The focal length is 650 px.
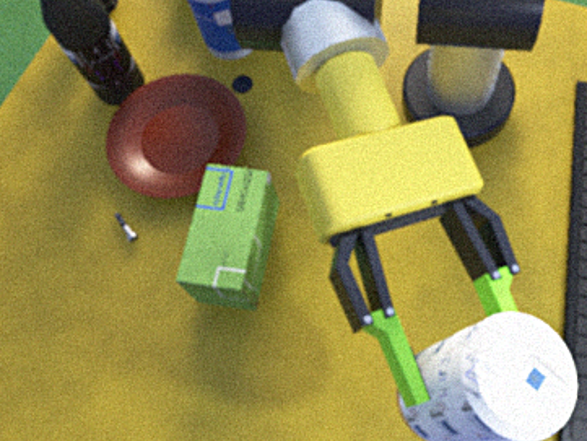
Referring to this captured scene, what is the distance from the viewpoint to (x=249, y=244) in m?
0.617

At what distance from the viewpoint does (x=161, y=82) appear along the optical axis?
77.3cm

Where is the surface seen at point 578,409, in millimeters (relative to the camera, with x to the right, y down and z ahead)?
(260, 172, 588)

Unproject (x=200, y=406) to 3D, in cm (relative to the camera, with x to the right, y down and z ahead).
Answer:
(-8.7, 17.6, 65.1)

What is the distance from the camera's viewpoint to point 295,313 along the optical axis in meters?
0.671

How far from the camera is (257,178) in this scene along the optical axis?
64.1 cm

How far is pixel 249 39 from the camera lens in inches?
19.02

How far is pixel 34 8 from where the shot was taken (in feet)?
5.601

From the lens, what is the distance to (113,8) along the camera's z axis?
0.833 m

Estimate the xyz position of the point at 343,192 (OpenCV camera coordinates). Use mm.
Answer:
(32, -18, 413)

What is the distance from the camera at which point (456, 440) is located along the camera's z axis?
1.303ft

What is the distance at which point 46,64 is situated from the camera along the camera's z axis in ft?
2.701
